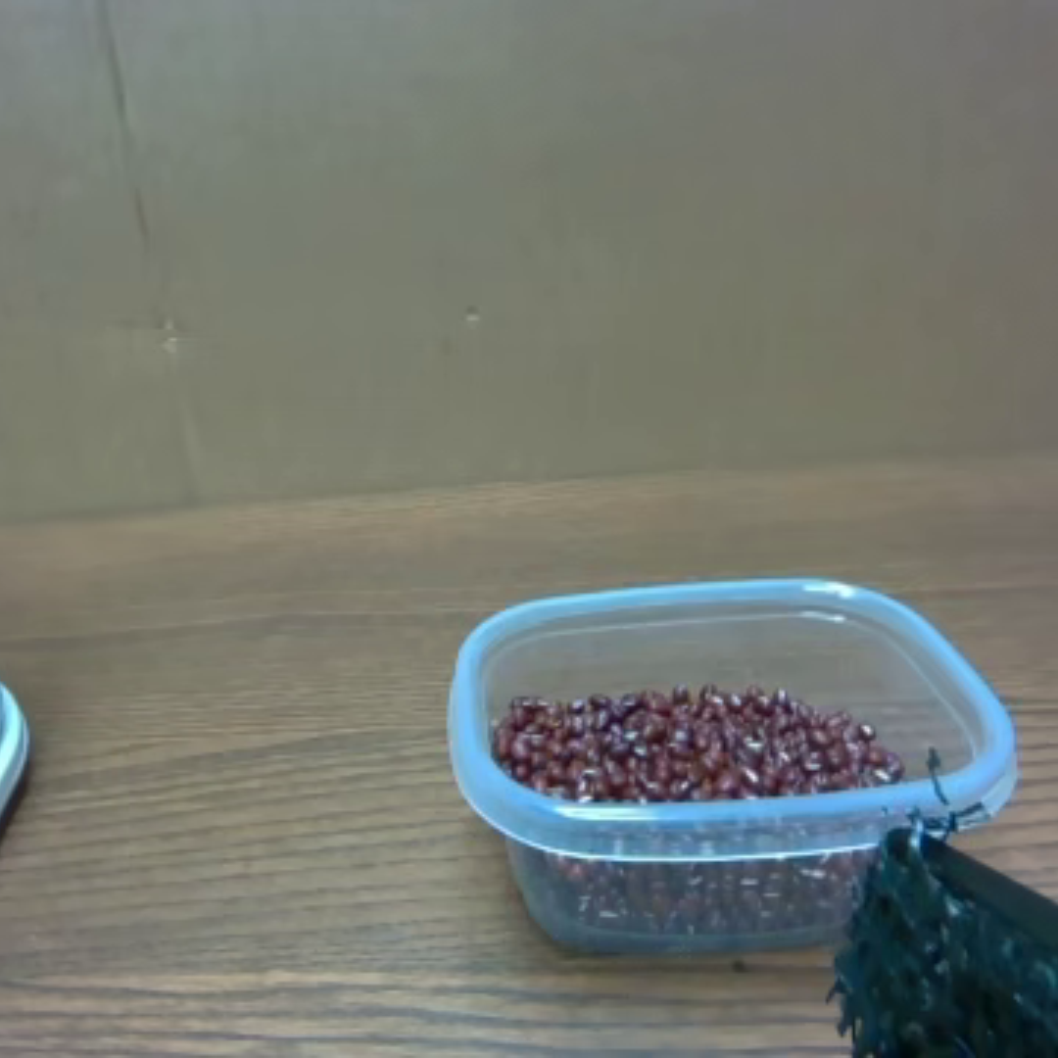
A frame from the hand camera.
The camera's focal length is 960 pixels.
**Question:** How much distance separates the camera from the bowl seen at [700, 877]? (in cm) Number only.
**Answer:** 26.3

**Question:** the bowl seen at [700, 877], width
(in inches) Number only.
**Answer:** 6.0

